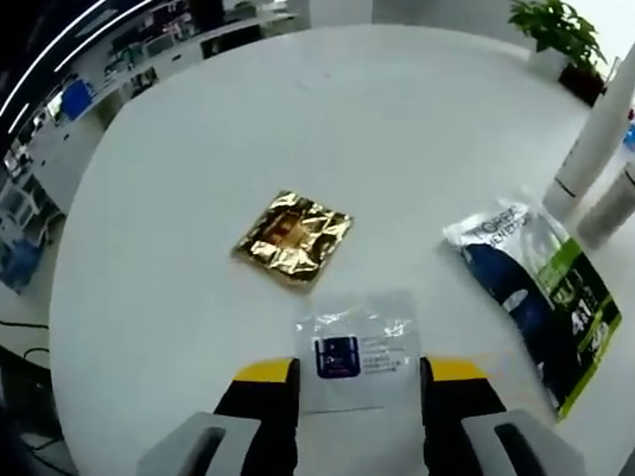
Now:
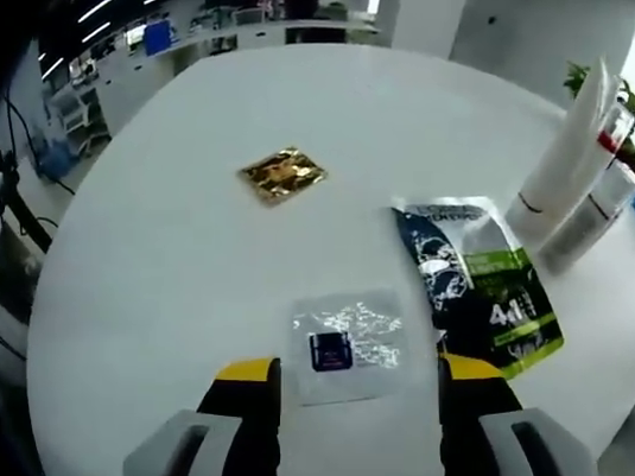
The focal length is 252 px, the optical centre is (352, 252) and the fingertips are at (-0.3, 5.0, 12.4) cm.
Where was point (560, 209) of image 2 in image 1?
[595, 187]
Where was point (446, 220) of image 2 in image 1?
[505, 237]
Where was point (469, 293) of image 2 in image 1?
[552, 315]
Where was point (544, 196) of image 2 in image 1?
[582, 181]
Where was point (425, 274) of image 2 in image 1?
[511, 310]
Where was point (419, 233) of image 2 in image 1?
[490, 265]
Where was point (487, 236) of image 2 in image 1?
[541, 239]
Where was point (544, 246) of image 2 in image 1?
[580, 224]
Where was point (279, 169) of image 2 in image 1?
[287, 233]
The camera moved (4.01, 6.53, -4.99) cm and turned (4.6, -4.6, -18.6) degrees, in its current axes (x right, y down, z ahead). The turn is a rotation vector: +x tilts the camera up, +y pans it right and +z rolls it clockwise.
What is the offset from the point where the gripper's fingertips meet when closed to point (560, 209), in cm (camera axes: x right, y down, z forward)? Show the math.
Match in image 1: (595, 187)
Lens distortion: too large to triangulate
Estimated depth ≈ 16.9 cm
Right of the camera ≈ 19.1 cm
Down from the camera ≈ -3.9 cm
From the fingertips = (right, down, depth) - fingertips = (19.1, -3.9, 16.9) - (-0.3, 5.0, 12.4) = (19.4, -8.9, 4.5) cm
Is that point where the fingertips would close? no
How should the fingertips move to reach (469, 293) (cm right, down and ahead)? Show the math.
Match in image 1: (552, 315)
Lens distortion: too large to triangulate
Estimated depth ≈ 16.0 cm
Right of the camera ≈ 8.1 cm
Down from the camera ≈ 2.9 cm
From the fingertips = (right, down, depth) - fingertips = (8.1, 2.9, 16.0) - (-0.3, 5.0, 12.4) = (8.4, -2.1, 3.6) cm
Is that point where the fingertips would close? no
